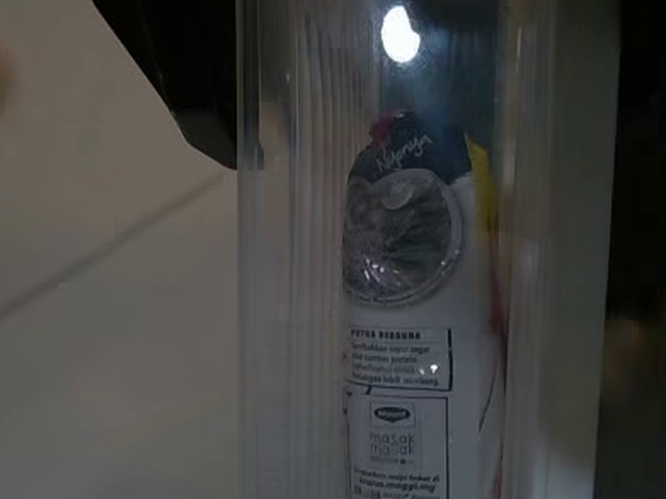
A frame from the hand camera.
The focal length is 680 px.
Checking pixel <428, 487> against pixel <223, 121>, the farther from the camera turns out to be pixel <428, 487>.
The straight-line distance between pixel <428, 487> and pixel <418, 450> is 7 millimeters.
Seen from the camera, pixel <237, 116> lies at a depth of 87 millimeters.
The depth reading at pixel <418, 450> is 105 millimeters.
